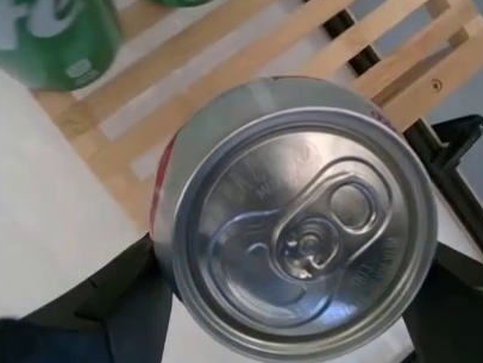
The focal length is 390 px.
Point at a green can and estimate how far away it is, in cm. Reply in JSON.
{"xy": [33, 20], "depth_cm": 12.9}
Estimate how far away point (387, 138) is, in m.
0.077
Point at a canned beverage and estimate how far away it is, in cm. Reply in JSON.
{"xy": [293, 217], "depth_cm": 7.9}
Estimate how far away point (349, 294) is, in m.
0.083
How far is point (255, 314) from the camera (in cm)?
8.2
